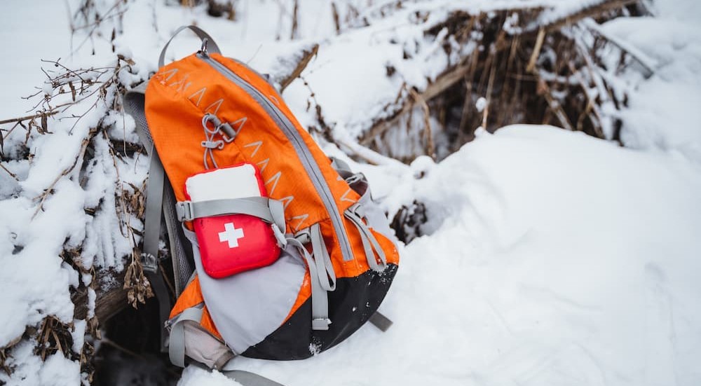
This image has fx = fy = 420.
<question>The red first aid kit at pixel (231, 230) from the gray zipper at pixel (298, 149), distance? In centimetres, please. A rough figure will do.</question>
<answer>15</answer>
<question>Between the orange backpack at pixel (296, 208) and pixel (297, 138), how far is it? In centimetres, please. A rough figure will do.</question>
<answer>10</answer>
<question>Which one is less deep in the scene, the orange backpack at pixel (296, 208) or pixel (664, 223)?</question>
<answer>orange backpack at pixel (296, 208)</answer>
<question>I'm trying to figure out if pixel (514, 210) or pixel (297, 138) is closer to the camera. Which?</question>
<answer>pixel (297, 138)</answer>
<question>Tell me the distance from the camera to the gray zipper at pixel (298, 149). In centimetres, please. A rough figure will do.</question>
<answer>60</answer>
